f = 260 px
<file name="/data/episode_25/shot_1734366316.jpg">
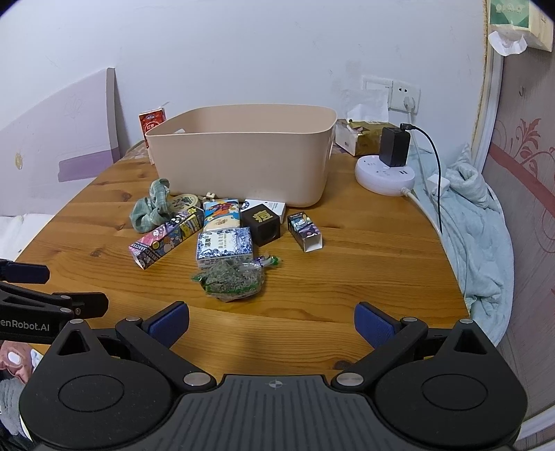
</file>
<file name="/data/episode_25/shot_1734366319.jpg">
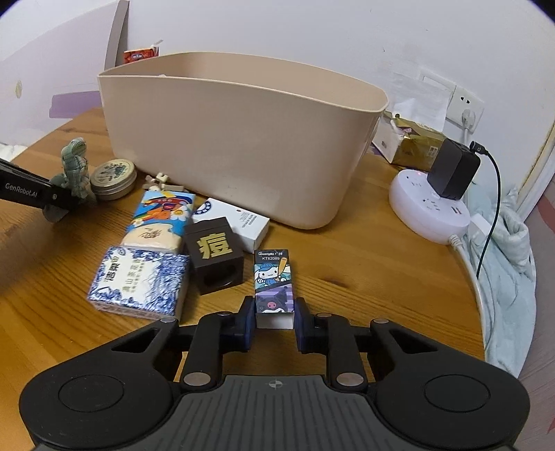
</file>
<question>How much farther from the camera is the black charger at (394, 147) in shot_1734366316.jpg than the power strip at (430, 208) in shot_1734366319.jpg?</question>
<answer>150 mm.</answer>
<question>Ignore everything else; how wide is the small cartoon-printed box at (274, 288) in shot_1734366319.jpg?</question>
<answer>21 mm.</answer>
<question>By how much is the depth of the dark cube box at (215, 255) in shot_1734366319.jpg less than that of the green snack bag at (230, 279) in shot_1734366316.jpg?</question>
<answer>84 mm.</answer>
